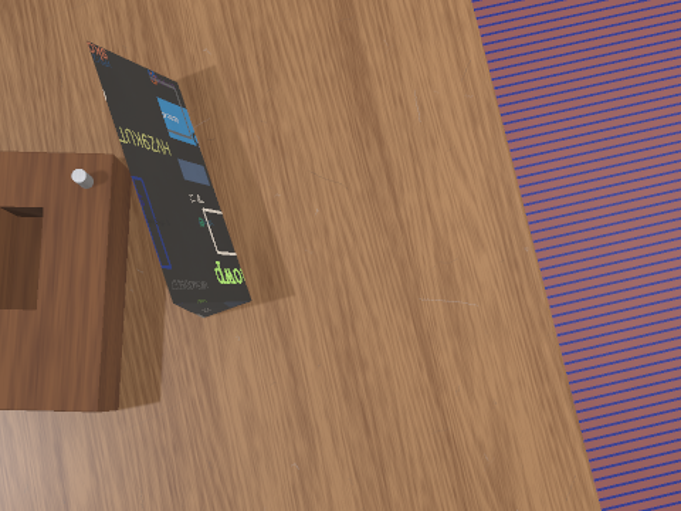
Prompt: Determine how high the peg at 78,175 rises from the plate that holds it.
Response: 1.4 cm

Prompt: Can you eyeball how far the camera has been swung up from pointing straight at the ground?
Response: 8 deg

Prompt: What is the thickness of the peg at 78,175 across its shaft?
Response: 0.7 cm

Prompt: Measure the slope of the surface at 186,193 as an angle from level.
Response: 73 deg

